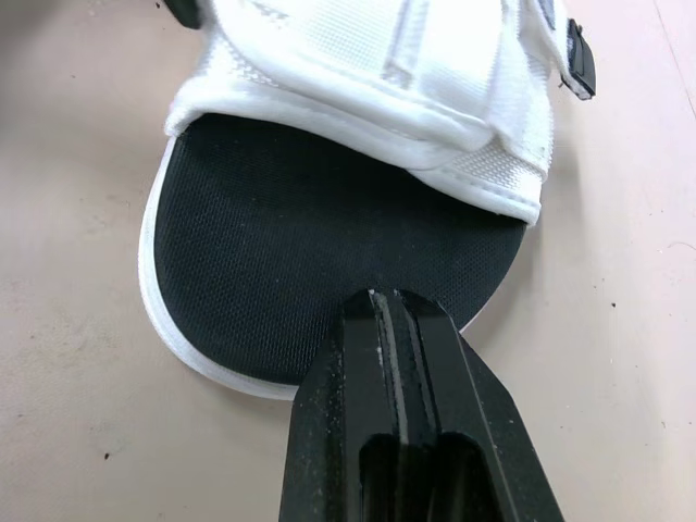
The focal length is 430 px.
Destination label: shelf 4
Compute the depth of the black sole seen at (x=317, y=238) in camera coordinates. 9.8 cm
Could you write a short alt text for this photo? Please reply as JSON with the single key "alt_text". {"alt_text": "A black gripper reaching toward a white and black fabric item with straps on a pale surface"}
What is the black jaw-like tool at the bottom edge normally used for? Gripping and picking things up
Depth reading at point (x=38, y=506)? 8.1 cm
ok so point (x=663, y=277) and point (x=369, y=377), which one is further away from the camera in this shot point (x=663, y=277)
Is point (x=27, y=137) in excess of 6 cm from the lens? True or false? true
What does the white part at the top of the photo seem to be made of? Woven mesh fabric
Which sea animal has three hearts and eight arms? An octopus
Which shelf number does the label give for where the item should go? The label says the item should go on shelf 4.
